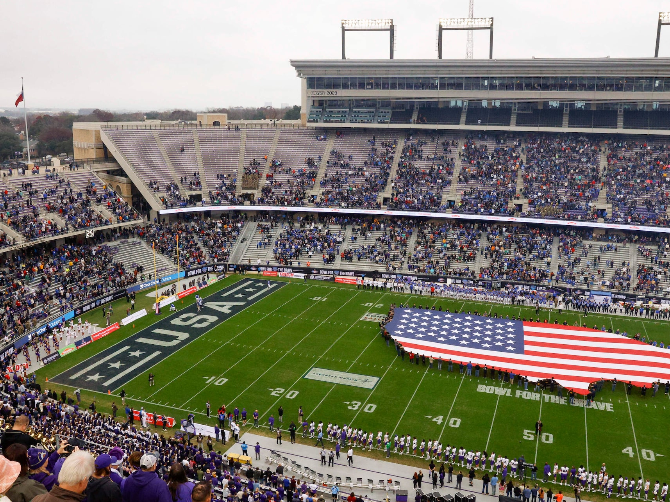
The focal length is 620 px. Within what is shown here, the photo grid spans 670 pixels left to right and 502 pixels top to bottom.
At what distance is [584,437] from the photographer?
24.7 metres

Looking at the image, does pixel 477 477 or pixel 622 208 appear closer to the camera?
pixel 477 477

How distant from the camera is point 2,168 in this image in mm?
55747

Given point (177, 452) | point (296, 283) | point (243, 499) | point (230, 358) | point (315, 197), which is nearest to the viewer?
point (243, 499)

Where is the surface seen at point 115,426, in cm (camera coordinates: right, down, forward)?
(-836, 668, 2374)

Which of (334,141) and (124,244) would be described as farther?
(334,141)

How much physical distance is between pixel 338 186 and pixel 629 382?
1357 inches

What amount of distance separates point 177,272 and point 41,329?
1358cm

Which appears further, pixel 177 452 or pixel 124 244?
pixel 124 244

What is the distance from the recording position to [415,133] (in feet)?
207

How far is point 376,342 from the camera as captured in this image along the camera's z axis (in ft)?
115

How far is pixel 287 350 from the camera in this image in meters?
34.0

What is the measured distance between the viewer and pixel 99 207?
51.0m

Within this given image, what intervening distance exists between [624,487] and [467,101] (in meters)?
46.5

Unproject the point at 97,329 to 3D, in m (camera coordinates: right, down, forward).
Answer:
(-13.66, 4.56, 36.23)

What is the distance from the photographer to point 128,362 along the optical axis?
32177 mm

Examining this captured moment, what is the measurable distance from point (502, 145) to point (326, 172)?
1694cm

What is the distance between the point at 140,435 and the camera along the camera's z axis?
22744mm

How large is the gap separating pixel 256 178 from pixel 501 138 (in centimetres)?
2380

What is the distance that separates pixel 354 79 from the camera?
64.5 m

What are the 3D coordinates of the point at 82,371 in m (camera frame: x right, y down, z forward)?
(-12.46, 5.99, 30.97)

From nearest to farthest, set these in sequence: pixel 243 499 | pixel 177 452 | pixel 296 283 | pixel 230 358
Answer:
1. pixel 243 499
2. pixel 177 452
3. pixel 230 358
4. pixel 296 283

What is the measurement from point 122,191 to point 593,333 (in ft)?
138
